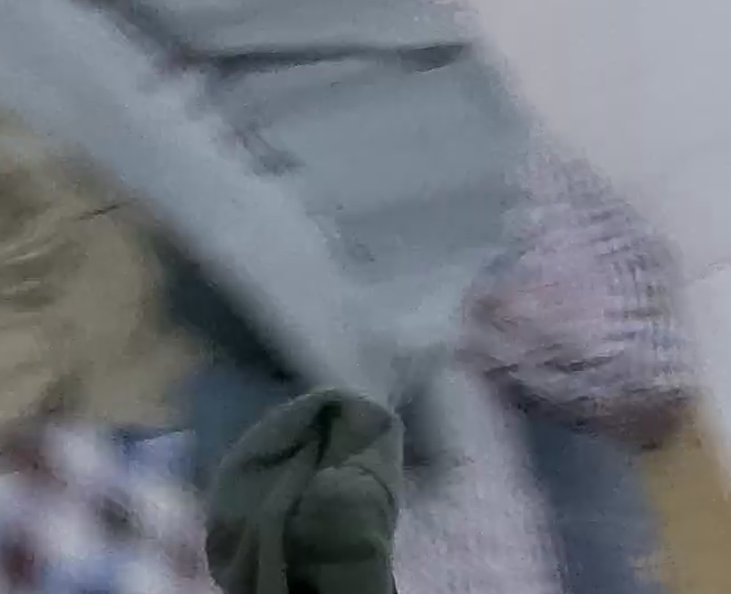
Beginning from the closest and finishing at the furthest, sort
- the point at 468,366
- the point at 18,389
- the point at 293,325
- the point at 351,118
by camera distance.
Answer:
the point at 18,389
the point at 293,325
the point at 351,118
the point at 468,366

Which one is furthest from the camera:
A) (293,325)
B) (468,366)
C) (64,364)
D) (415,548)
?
(468,366)

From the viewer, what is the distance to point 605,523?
1119 millimetres

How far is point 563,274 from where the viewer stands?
101.2 cm

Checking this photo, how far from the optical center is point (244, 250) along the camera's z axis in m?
0.37

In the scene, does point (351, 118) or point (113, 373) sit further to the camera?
point (351, 118)

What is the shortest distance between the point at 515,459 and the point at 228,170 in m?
0.93

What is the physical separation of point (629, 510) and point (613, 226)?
21.54 inches

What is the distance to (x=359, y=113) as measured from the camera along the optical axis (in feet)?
2.33

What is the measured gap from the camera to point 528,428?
4.098ft

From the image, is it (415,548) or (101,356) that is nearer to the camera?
(101,356)

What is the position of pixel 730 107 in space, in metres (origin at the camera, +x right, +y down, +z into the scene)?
(0.816, -0.451, 1.326)

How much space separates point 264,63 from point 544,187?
523mm

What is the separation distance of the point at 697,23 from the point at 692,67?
103 mm

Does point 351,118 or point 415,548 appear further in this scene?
point 351,118

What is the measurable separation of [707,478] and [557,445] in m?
0.41

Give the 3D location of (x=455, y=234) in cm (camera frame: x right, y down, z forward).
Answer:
(10.1, -7.1, 76.0)

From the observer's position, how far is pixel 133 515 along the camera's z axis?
30.4cm

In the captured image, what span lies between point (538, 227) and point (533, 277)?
73 millimetres

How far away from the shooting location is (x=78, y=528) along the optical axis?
0.27 meters

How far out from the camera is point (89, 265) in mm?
308

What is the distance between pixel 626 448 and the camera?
1319 mm

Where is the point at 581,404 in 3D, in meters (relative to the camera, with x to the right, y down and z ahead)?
(0.398, 0.187, 1.189)
